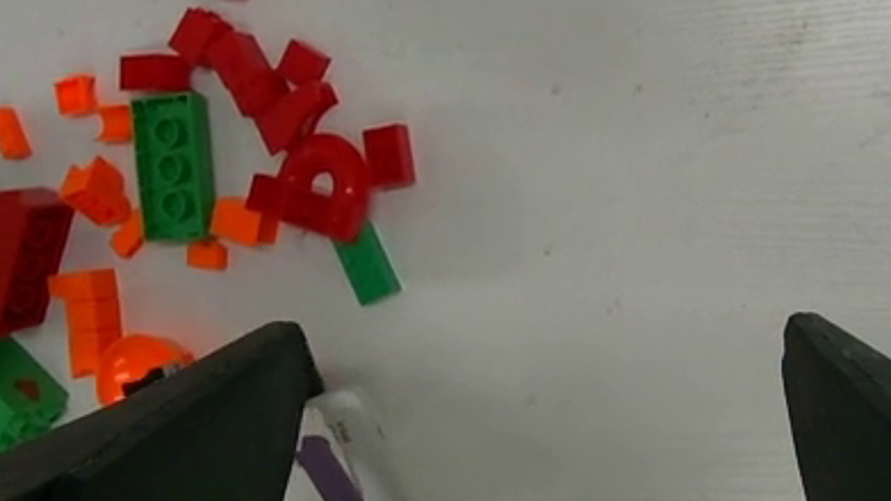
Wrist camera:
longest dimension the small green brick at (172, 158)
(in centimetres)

6

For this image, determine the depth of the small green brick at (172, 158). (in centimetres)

39

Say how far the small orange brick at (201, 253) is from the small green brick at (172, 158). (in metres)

0.04

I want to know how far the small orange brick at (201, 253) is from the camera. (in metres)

0.39

